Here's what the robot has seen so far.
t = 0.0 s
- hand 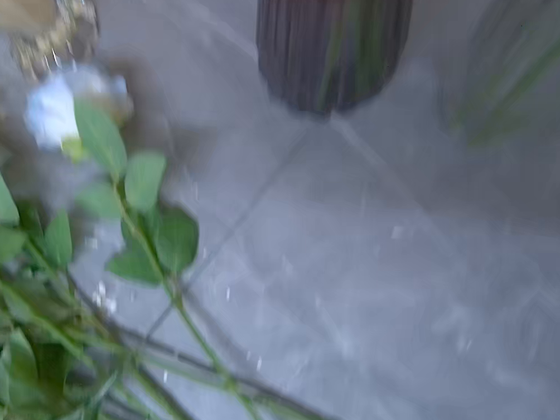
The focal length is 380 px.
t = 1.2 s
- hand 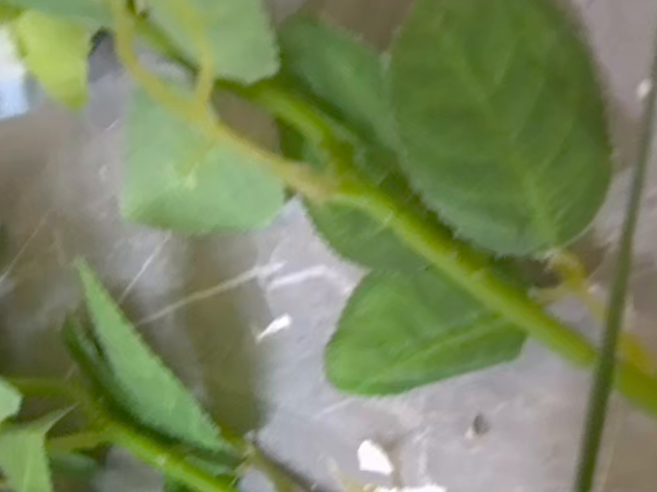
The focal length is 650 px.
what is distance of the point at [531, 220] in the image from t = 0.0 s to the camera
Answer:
0.297 metres
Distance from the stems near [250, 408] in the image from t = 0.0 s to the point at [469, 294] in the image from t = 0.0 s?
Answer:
0.166 metres
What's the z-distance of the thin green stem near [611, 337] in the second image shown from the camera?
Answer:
0.102 metres
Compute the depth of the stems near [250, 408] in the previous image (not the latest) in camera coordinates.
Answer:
0.267 metres
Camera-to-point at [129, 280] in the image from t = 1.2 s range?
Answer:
0.203 metres
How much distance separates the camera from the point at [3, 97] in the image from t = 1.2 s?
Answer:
0.185 metres
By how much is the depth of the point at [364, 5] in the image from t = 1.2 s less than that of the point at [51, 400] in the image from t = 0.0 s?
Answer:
0.108 metres
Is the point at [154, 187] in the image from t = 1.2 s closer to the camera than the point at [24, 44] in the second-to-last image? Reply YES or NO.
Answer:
YES
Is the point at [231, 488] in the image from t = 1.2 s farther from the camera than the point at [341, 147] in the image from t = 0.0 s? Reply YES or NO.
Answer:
NO
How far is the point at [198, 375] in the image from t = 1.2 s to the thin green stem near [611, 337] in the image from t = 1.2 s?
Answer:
0.116 metres
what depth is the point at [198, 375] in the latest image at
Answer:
0.185 metres
